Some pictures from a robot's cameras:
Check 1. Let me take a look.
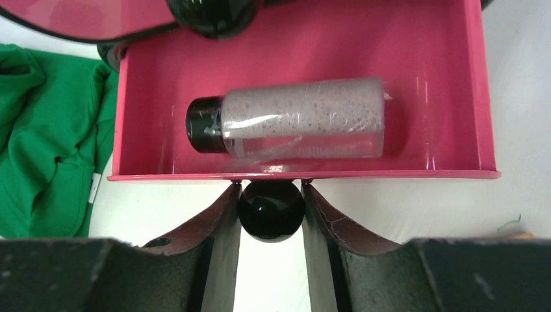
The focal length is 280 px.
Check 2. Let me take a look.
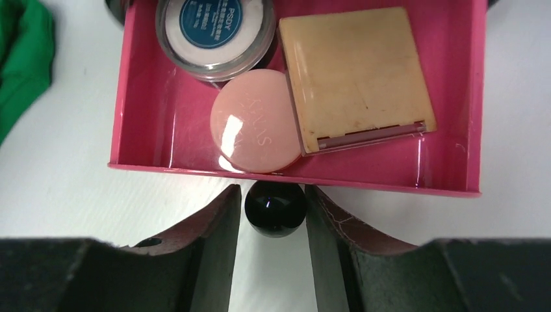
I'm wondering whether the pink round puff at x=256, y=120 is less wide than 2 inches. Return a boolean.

true

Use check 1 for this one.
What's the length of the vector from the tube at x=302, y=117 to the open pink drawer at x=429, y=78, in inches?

3

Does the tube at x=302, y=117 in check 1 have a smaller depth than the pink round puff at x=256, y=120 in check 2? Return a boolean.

true

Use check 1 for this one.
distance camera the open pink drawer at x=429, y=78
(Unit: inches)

5

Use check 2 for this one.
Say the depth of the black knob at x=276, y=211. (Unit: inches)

5

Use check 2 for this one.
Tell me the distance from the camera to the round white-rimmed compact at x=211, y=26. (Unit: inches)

5

